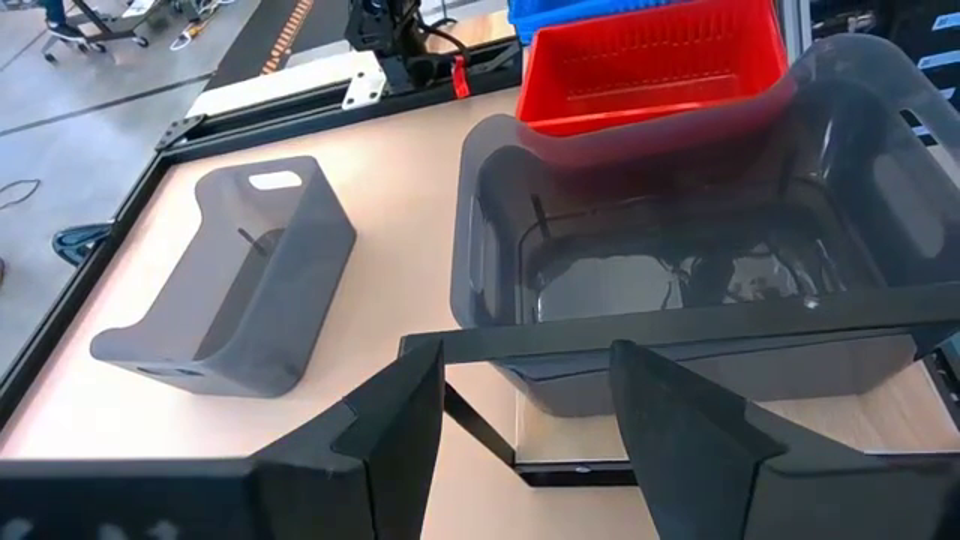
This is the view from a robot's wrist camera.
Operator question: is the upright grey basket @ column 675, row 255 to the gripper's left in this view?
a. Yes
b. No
b.
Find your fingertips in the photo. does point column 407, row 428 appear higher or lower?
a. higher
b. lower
b.
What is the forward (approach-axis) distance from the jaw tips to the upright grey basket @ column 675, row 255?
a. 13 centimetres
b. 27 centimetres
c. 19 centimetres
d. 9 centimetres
c.
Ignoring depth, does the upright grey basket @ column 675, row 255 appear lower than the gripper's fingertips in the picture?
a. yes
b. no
b.
